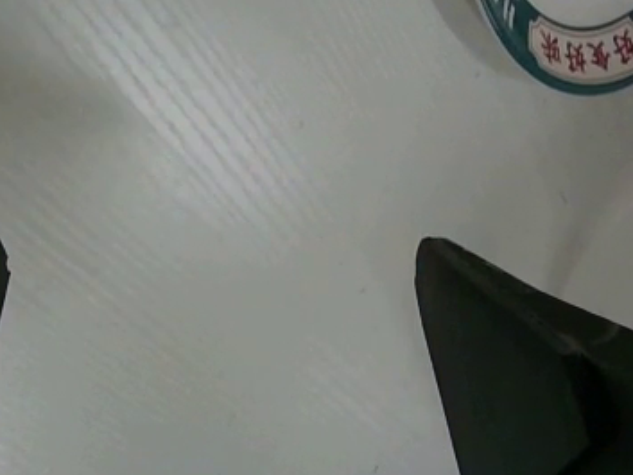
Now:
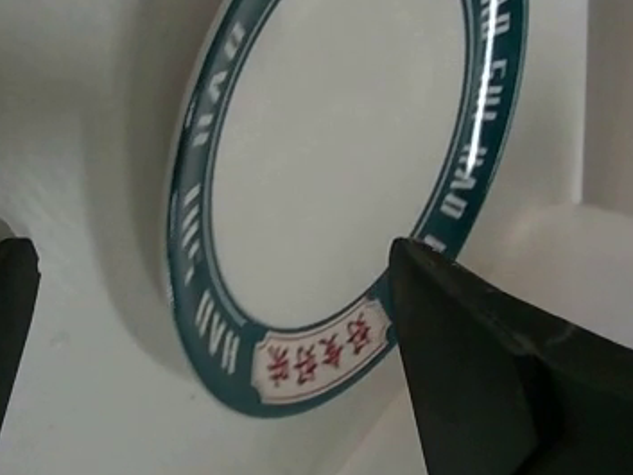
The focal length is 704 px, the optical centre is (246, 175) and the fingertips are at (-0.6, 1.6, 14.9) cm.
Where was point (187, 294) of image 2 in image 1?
out of view
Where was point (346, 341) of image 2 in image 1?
[613, 51]
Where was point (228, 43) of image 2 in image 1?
out of view
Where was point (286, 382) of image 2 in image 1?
[558, 64]
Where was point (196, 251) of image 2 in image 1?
out of view
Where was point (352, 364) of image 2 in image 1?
[620, 70]
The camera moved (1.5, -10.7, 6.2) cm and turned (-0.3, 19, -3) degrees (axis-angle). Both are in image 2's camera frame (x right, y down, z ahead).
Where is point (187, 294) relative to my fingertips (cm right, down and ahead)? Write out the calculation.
Match in image 1: out of view, so can't triangulate
Depth by eye ~ 17.9 cm
Right of the camera = (x - centre x) * depth / focal length = (187 - 246) * 17.9 / 704 = -1.5 cm
Down from the camera = (y - centre y) * depth / focal length = (294 - 175) * 17.9 / 704 = 3.0 cm
Offset = (right, down, depth) - fingertips = (-1.5, 3.0, 17.9) - (-0.6, 1.6, 14.9) = (-0.9, 1.4, 3.0) cm
Between the fingers? no
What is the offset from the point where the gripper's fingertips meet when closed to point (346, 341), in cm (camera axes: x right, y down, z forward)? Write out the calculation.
Match in image 1: (613, 51)
Lens distortion: small
With the camera's turn undone = (613, 51) rotated by (0.3, -19, 3) degrees = (357, 72)
Parallax in y = 72 - 341 = -269 px
Pixels from centre = 72 - 175 = -103 px
Depth = (focal length * move down - pixels from centre * move ahead) / parallax = (704 * (-10.7) - (-103) * 6.2) / (-269) = (-7532.8 - (-638.6)) / (-269) = -6894.2 / (-269) = 25.6 cm
Right of the camera = (x - centre x) * depth / focal length = (346 - 246) * 25.6 / 704 = 3.6 cm
Down from the camera = (y - centre y) * depth / focal length = (341 - 175) * 25.6 / 704 = 6.0 cm
Offset = (right, down, depth) - fingertips = (3.6, 6.0, 25.6) - (-0.6, 1.6, 14.9) = (4.2, 4.4, 10.7) cm
Between the fingers? no
